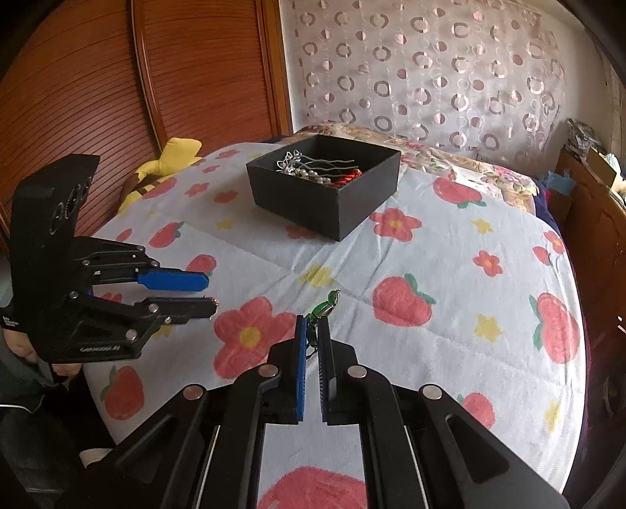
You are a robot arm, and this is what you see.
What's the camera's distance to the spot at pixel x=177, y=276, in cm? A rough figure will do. 17 centimeters from the camera.
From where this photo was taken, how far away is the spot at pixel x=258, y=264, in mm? 214 millimeters.
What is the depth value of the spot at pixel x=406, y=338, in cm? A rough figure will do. Roughly 15 centimeters.
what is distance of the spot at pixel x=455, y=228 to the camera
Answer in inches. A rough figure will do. 9 inches.
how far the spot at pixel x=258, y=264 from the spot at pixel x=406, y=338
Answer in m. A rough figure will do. They're about 0.14 meters apart.
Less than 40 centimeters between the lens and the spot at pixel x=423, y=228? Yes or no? yes
